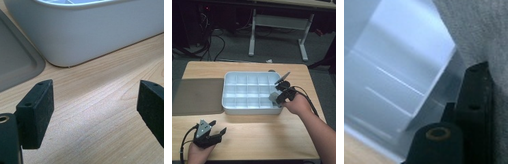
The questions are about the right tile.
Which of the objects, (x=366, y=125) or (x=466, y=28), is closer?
(x=466, y=28)

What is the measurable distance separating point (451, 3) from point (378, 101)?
74mm

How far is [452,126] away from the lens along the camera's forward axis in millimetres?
73

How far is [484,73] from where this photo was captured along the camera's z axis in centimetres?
9.2

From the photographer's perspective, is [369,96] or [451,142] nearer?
[451,142]

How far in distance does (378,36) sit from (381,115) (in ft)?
0.224

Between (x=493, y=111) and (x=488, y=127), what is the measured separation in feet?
0.034

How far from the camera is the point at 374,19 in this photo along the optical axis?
0.192 metres

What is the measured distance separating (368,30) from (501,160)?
13.3 centimetres

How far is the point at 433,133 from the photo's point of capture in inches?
2.85

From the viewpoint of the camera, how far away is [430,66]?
0.610 ft

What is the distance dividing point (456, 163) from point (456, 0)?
0.174ft

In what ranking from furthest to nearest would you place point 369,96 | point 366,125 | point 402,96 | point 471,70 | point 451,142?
point 402,96
point 369,96
point 366,125
point 471,70
point 451,142

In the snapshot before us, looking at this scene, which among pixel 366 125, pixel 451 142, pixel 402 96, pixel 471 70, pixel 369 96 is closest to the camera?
pixel 451 142

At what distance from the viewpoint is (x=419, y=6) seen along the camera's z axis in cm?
18.6

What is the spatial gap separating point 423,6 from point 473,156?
128mm

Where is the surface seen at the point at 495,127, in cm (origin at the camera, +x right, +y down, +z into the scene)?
(2.0, 1.4, 8.6)

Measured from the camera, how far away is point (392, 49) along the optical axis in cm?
19.0

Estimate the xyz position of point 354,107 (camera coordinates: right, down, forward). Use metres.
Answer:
(-0.028, 0.010, 0.134)

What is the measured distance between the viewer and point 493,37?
0.086 meters

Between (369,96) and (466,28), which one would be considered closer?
(466,28)

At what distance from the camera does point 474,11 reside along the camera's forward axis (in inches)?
3.48

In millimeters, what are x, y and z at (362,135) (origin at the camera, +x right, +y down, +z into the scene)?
(-21, 19, 112)
